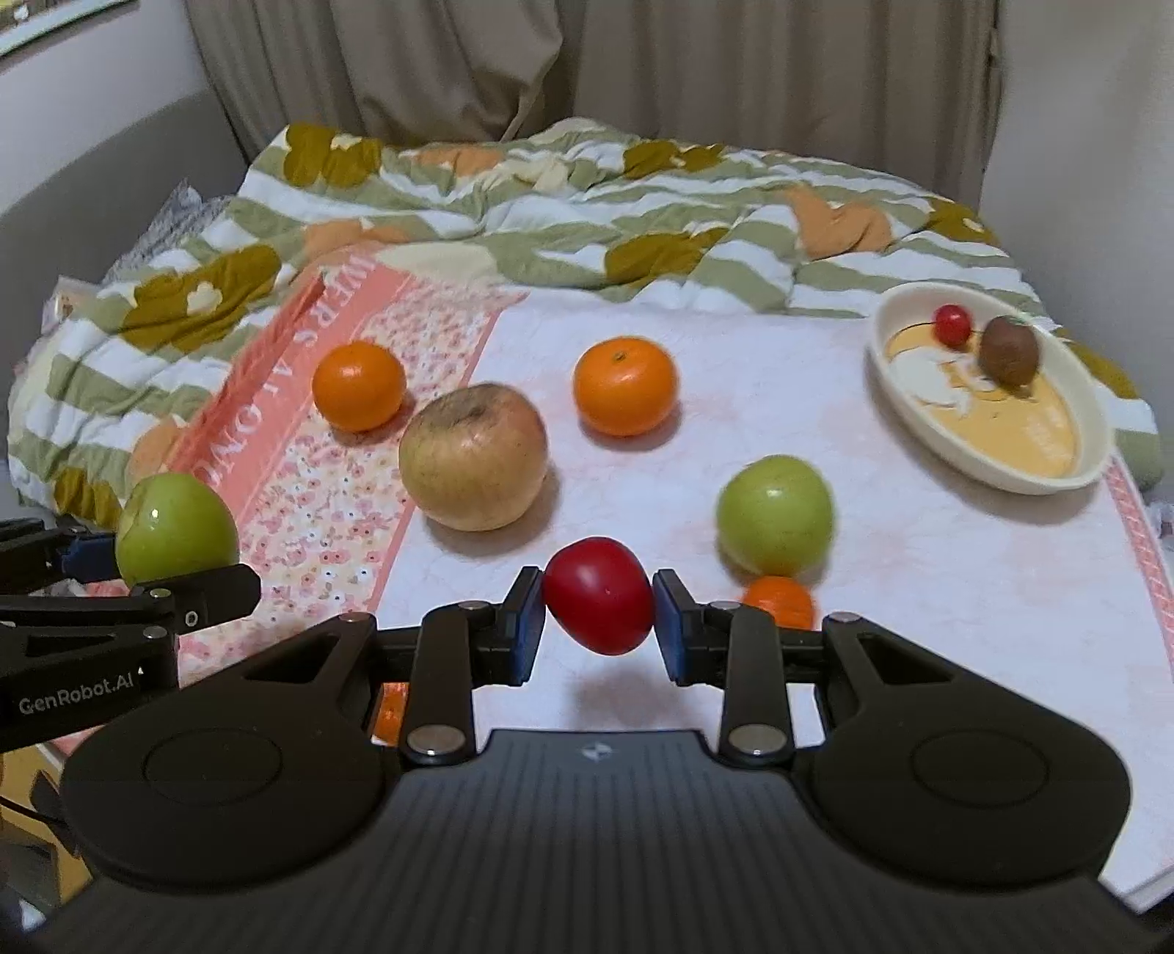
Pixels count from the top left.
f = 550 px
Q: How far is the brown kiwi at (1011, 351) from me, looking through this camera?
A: 0.295 meters
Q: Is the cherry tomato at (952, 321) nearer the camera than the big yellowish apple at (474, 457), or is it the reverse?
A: the big yellowish apple
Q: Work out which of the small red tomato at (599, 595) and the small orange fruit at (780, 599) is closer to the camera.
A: the small red tomato
